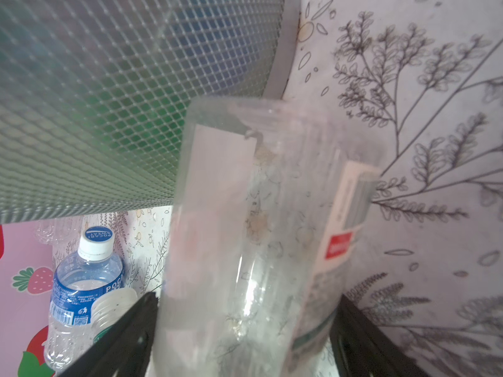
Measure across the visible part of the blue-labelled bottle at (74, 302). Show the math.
True span ≈ 15.8 cm
Endpoints: (44, 358), (113, 234)
Span in pixels = √((113 - 44)² + (358 - 234)²) = 142 px
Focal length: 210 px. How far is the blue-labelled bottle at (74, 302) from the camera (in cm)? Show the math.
Depth = focal length × true span / span in pixels = 210 × 15.8 / 142 = 23.4 cm
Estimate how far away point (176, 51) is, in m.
0.077
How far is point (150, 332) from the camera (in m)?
0.087
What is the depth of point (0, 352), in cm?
49.8
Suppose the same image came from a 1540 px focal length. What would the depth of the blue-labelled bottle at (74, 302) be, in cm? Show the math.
Depth = focal length × true span / span in pixels = 1540 × 15.8 / 142 = 171.4 cm
